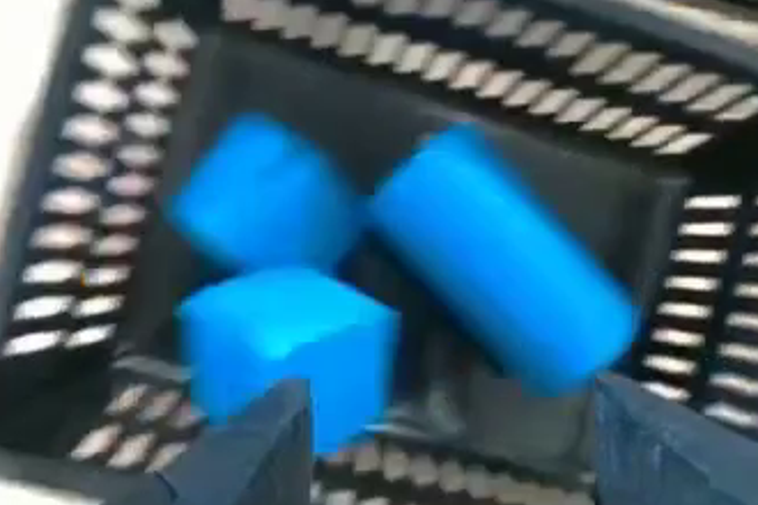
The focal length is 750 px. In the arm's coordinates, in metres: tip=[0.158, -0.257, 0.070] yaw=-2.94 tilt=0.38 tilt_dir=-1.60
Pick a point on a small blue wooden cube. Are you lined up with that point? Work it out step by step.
Small blue wooden cube: at (279, 324)
Going straight down, the gripper lands at: (404, 355)
Error right in the picture ≈ -0.028 m
Error up in the picture ≈ 0.010 m
Picture right, in the arm's axes = (cos(yaw), sin(yaw)) = (cos(-2.94), sin(-2.94)) = (-0.980, -0.200)
Picture up, in the arm's axes = (-sin(yaw), cos(yaw)) = (0.200, -0.980)
Move = error right × picture right + error up × picture up = -0.028 × (-0.980, -0.200) + 0.010 × (0.200, -0.980) = (0.029, -0.004) m
Target = tip + move = (0.158, -0.257) + (0.029, -0.004) = (0.187, -0.261) m
Length of the move = √(0.029² + (-0.004)²) = 0.029 m
Lined up (within 0.02 m)? 0.029 ≥ 0.02, so no
